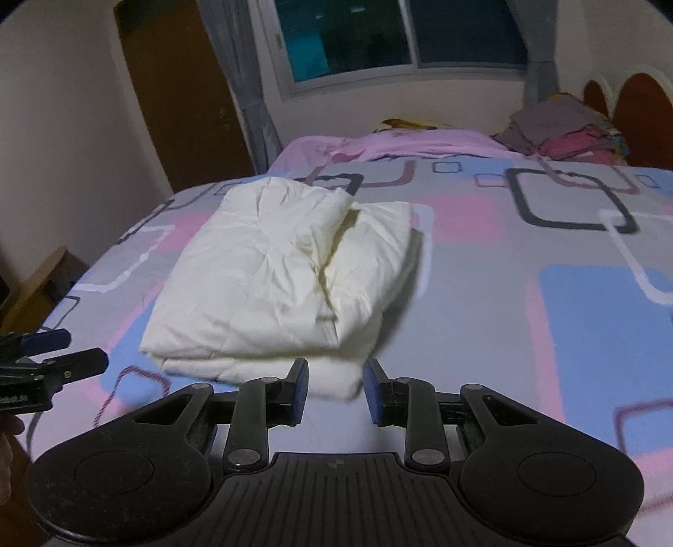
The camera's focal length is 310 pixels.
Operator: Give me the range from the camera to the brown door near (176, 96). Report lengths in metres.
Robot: 1.79
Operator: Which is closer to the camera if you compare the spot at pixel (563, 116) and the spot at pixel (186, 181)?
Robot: spot at pixel (563, 116)
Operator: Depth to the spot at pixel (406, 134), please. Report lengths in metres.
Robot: 0.91
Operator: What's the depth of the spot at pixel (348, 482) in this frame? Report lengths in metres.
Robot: 0.05
